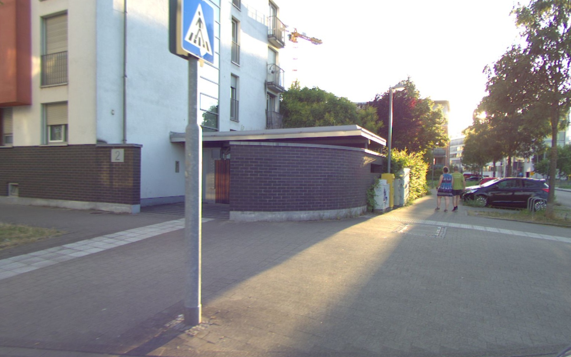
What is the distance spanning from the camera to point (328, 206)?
10.1 metres

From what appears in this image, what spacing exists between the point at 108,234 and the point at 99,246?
0.94 m

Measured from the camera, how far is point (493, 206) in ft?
55.6

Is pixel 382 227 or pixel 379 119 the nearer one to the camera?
pixel 382 227

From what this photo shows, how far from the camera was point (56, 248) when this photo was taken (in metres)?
6.13

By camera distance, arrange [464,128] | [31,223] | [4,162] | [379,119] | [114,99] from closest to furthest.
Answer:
[31,223]
[114,99]
[4,162]
[379,119]
[464,128]

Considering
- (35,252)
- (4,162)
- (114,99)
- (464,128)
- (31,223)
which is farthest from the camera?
(464,128)

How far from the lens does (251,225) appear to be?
876cm

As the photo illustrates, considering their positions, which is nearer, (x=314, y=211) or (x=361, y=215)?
(x=314, y=211)

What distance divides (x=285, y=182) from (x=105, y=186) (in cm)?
556

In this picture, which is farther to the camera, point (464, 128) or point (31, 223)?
point (464, 128)

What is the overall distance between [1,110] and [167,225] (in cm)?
941

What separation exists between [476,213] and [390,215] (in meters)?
4.48

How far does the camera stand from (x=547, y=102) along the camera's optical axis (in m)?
14.0

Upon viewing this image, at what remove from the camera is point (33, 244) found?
6.34 m

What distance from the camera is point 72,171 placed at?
11234 mm

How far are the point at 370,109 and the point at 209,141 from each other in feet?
41.2

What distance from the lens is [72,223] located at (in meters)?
8.29

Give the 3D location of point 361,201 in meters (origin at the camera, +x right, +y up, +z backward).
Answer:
(2.26, -0.67, -11.16)

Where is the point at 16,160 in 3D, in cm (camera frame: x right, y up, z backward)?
(-948, 62, -1229)

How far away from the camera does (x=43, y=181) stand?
1176 cm

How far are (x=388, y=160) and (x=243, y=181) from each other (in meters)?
7.42

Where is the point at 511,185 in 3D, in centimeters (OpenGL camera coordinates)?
(1036, -33, -1760)
